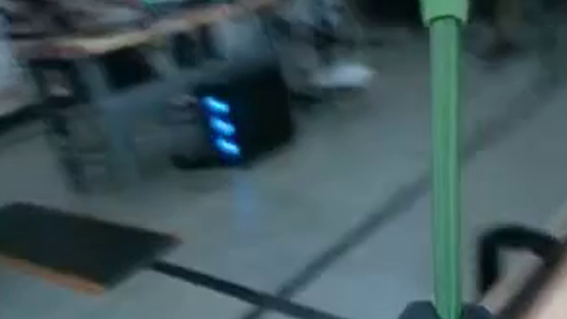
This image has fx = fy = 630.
What's the depth to the spot at (262, 178)? No need to be exact. Answer in a sentence.
I'd say 12ft.
distance from camera to the spot at (482, 103)? No need to be exact. Answer in a sentence.
It's roughly 13ft from the lens.
The spot at (80, 184) further away than the spot at (386, 308)? (yes/no)
Yes
How far off is the spot at (504, 24) from the spot at (386, 308)? No need to be exact. Tell me briefly.
Approximately 11ft.
Is the distance from the camera to the spot at (509, 263) smaller than the distance from the camera to the spot at (328, 254)? (yes/no)
Yes
